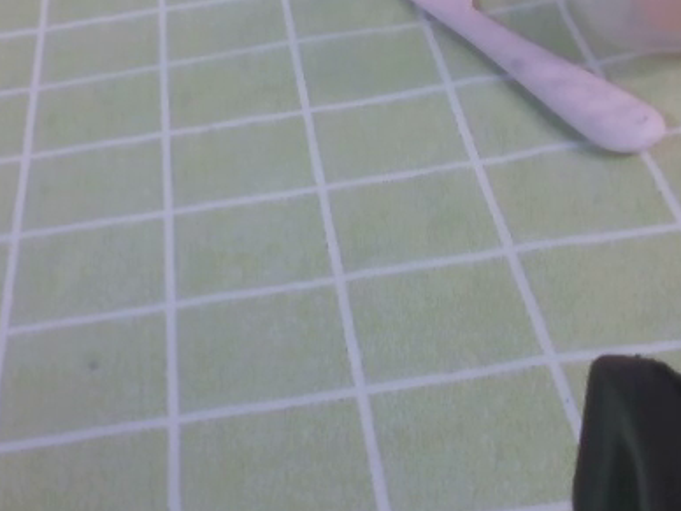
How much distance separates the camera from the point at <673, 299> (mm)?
Approximately 281mm

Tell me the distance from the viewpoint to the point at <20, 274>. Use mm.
Approximately 320mm

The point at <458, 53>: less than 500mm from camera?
Yes

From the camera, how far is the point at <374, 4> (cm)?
Approximately 39.9cm

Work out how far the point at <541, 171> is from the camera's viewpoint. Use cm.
Approximately 32.2cm

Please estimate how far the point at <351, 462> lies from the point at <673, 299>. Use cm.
Approximately 9.3cm

